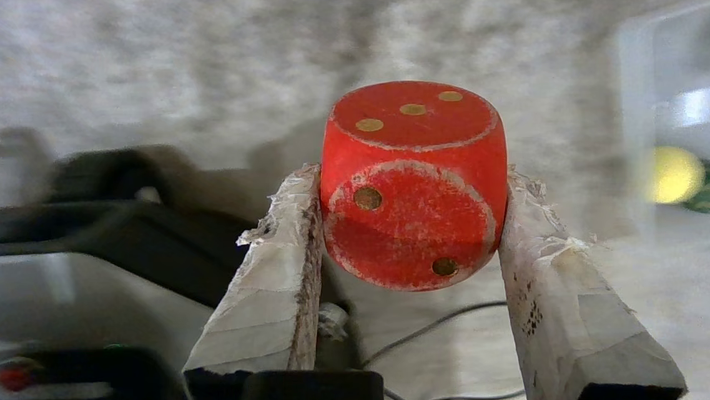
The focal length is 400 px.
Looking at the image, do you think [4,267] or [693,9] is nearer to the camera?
[4,267]

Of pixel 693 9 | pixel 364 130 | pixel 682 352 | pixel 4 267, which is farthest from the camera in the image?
pixel 682 352

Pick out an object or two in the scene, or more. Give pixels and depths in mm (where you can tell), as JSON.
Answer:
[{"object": "clear box", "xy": [634, 132]}, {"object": "tennis ball", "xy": [673, 174], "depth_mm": 424}, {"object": "small white label", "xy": [695, 105], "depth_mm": 433}, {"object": "red die", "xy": [413, 184]}]

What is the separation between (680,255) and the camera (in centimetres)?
51.0

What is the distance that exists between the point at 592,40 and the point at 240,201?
45.7 cm

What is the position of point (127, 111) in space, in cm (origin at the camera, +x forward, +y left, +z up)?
(49.5, 27.4, 10.6)

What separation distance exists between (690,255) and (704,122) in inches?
7.25

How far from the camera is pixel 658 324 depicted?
556 mm

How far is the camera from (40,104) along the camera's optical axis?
1.642 ft

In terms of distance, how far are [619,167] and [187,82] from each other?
0.526 meters

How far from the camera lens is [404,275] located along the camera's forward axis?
0.347 ft

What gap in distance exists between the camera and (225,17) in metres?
0.441

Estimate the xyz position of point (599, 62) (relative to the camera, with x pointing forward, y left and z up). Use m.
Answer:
(0.424, -0.269, 0.151)

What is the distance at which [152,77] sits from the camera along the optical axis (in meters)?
0.475

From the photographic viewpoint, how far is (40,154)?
52.9cm

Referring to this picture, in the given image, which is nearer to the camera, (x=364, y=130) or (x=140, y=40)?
(x=364, y=130)

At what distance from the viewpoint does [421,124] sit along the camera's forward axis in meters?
0.098

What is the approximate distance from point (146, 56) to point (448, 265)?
483 mm
